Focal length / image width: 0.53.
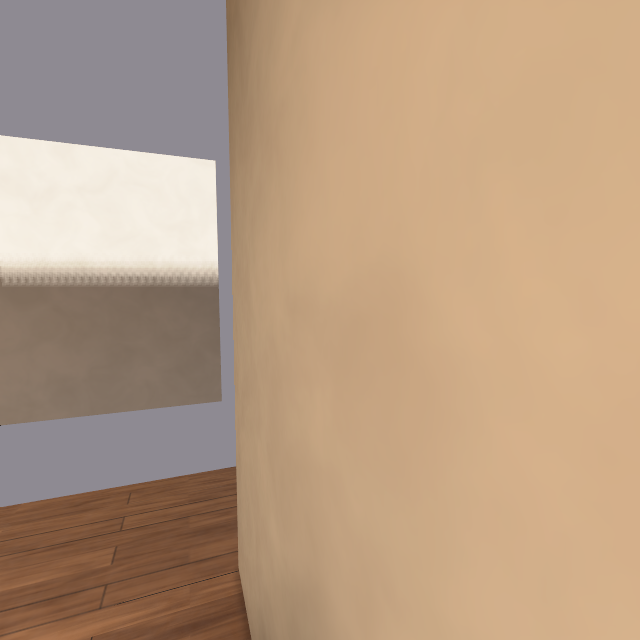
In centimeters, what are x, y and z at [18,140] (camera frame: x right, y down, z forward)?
(-281.9, -167.8, 331.9)

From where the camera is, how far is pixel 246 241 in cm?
120.4

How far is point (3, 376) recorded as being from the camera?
11.364 feet

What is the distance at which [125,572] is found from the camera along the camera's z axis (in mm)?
1743

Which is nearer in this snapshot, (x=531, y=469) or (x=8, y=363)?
(x=531, y=469)

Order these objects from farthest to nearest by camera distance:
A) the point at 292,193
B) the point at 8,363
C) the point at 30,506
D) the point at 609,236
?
the point at 8,363
the point at 30,506
the point at 292,193
the point at 609,236

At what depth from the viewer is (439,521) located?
0.302 m

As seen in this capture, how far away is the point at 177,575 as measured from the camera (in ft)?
5.665

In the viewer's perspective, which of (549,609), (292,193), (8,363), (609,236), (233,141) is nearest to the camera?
(609,236)

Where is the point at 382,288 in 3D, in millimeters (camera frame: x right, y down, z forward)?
(66, -34, 377)

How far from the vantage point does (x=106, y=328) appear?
3.730 meters

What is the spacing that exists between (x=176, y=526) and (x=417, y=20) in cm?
247.1

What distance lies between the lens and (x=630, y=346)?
0.167 metres

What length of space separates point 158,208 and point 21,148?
4.084 feet

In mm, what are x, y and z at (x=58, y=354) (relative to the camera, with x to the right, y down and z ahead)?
(-2655, 350, 3604)

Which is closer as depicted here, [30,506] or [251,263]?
[251,263]

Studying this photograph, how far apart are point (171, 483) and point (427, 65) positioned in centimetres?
284.1

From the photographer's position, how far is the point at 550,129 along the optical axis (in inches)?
7.87

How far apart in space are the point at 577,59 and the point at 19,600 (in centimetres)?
246.8

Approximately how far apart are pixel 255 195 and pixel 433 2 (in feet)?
2.612

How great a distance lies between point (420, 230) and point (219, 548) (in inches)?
84.60

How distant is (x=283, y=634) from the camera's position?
2.878ft

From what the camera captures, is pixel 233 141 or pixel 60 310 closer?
pixel 233 141
